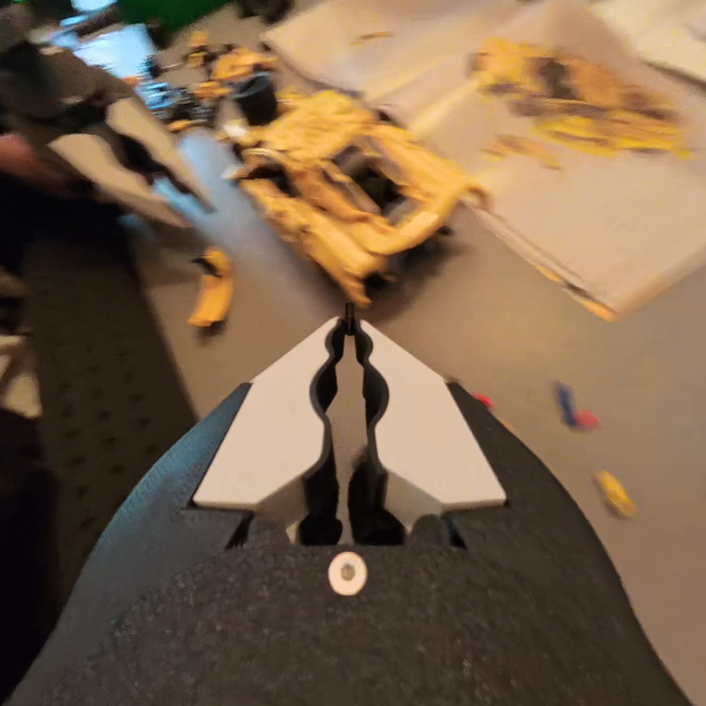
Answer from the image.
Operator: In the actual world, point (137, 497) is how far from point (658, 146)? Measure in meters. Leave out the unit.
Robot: 0.380
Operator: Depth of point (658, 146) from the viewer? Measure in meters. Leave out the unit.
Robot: 0.243
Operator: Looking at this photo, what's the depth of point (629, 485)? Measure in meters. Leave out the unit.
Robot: 0.169
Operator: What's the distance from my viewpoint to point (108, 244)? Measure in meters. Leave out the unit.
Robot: 0.311
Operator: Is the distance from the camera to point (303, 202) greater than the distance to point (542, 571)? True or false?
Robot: true
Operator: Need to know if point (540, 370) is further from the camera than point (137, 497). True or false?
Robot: true
